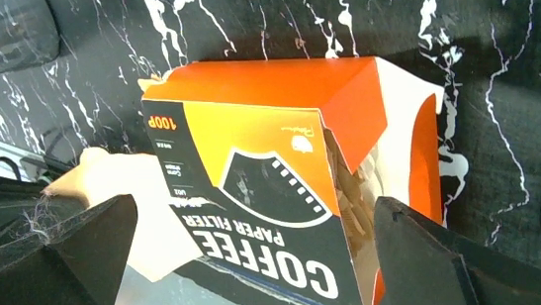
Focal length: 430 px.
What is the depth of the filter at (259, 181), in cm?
22.7
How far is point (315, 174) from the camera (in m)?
0.20
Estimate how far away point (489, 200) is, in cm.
21.6
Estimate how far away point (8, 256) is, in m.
0.09
